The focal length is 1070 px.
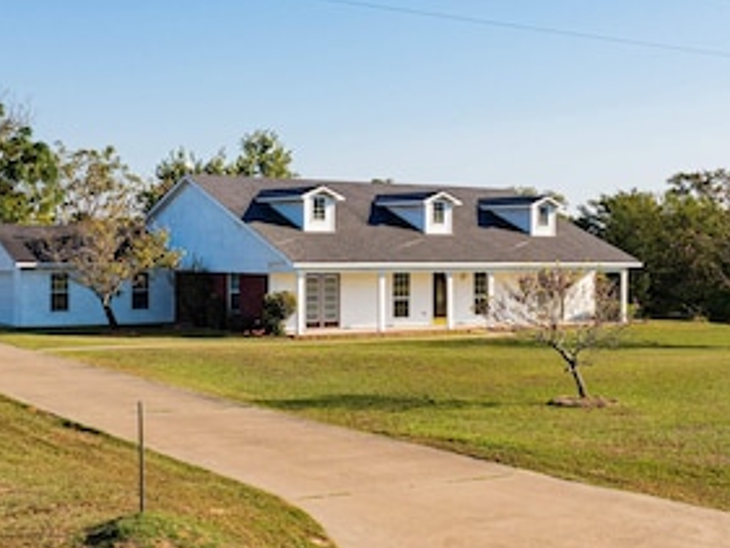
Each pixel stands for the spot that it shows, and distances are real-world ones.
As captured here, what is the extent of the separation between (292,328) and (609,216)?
995 inches

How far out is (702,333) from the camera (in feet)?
125

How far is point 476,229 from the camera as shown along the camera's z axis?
1628 inches

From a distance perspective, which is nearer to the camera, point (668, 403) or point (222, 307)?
point (668, 403)

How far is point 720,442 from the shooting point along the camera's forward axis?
1396cm

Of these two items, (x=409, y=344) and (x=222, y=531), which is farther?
(x=409, y=344)

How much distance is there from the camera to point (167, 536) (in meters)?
7.93

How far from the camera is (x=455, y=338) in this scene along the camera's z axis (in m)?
33.8

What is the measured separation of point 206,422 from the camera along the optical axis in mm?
15315

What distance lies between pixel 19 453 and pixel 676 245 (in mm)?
41584

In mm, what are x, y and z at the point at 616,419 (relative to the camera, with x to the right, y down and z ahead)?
(3723, 2154, 16007)

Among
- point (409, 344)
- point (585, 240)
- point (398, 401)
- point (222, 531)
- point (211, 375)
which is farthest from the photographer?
point (585, 240)

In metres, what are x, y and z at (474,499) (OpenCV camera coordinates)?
(1.07, 2.22, 10.58)

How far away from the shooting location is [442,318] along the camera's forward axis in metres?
37.8

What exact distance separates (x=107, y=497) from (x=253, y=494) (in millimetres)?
1428

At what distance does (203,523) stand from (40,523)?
1333 millimetres

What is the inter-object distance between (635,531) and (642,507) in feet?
3.07

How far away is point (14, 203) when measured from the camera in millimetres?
47331

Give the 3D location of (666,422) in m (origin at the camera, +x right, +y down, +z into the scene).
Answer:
(4.39, 2.16, 15.80)

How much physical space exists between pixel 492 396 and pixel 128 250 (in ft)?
67.3

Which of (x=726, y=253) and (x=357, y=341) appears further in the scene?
(x=726, y=253)

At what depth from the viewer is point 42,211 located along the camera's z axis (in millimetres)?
49020

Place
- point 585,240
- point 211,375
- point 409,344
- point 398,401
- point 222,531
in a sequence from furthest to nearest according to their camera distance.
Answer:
point 585,240 → point 409,344 → point 211,375 → point 398,401 → point 222,531
